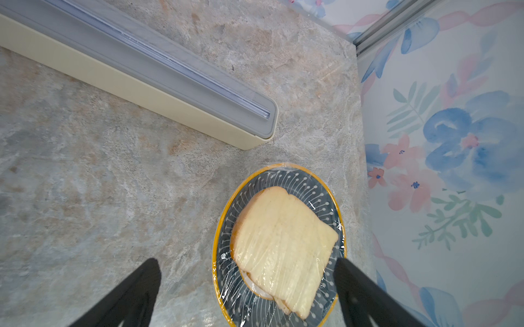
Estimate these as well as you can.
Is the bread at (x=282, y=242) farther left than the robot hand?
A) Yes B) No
B
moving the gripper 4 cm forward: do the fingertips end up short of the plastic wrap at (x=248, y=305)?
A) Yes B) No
A
